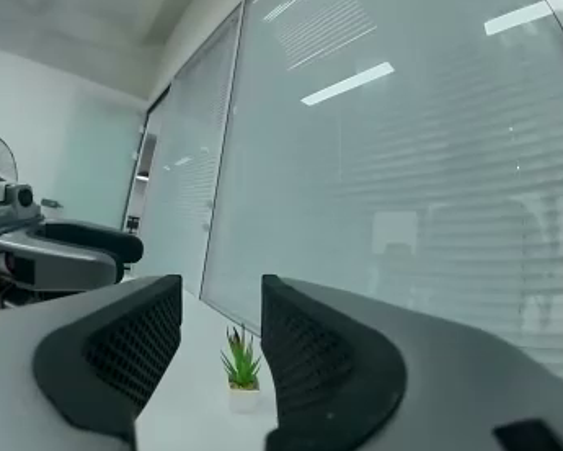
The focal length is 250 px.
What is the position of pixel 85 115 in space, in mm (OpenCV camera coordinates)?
(-2114, -1109, 1941)

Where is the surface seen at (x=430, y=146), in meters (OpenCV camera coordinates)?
(0.296, -0.136, 0.452)

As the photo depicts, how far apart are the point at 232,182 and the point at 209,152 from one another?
26.4cm

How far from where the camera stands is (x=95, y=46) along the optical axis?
187.0cm

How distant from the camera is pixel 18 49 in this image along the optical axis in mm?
1243

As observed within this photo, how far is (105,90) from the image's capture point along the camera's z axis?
6.720ft

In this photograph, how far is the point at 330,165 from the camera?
622 mm

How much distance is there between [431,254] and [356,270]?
0.517ft

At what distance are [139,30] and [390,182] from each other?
337.1 centimetres

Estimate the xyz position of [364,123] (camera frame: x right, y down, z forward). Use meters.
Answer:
(0.205, -0.229, 0.554)

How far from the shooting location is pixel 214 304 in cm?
89.4

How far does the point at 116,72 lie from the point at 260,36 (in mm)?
2435

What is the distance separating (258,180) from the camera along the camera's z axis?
812 mm

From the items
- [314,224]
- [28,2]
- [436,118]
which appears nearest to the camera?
[436,118]

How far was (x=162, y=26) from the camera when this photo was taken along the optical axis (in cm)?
216.1

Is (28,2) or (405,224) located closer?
(405,224)

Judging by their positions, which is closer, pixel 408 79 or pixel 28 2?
pixel 408 79

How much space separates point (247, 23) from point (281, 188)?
0.94 meters

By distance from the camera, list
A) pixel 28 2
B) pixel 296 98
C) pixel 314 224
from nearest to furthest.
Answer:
pixel 314 224 → pixel 296 98 → pixel 28 2

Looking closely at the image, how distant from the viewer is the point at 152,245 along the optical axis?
1435 mm

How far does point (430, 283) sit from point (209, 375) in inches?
17.30

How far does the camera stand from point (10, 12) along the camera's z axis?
1010mm

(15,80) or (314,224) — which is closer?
(314,224)
